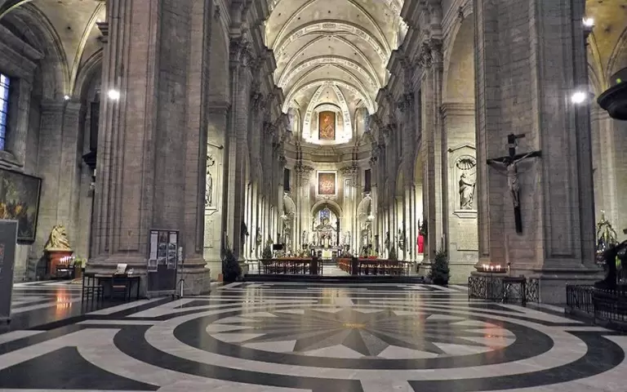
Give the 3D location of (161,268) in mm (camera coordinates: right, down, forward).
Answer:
(-4225, 2005, 13211)

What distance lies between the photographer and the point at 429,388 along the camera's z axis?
15.9 feet

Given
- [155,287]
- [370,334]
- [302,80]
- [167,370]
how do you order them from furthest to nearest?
[302,80]
[155,287]
[370,334]
[167,370]

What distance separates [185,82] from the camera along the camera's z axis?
1496 centimetres

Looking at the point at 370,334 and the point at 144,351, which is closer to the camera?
the point at 144,351

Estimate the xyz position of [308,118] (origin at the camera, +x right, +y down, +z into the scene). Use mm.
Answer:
(-659, -9687, 59156)

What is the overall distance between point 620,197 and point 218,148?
20.9 meters

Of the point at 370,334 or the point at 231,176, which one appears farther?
the point at 231,176

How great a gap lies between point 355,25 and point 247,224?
78.3 feet

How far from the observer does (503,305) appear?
12562 millimetres

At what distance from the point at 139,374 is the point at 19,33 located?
23144 millimetres

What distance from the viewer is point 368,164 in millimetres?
55906

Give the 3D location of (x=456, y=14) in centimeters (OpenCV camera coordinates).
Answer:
(606, -768, 2014)

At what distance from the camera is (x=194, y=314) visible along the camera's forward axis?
10156 mm

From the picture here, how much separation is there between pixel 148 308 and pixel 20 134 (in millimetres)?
16235

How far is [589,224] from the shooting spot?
13258mm

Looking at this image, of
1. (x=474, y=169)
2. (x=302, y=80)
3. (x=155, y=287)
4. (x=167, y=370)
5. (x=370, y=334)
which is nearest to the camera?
(x=167, y=370)

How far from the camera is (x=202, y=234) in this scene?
1542cm

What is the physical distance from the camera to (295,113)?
58.4 m

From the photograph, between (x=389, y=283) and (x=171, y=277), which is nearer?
(x=171, y=277)

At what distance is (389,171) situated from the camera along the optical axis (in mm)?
37844

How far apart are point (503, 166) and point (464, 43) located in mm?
8399

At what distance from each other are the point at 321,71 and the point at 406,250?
2973 cm
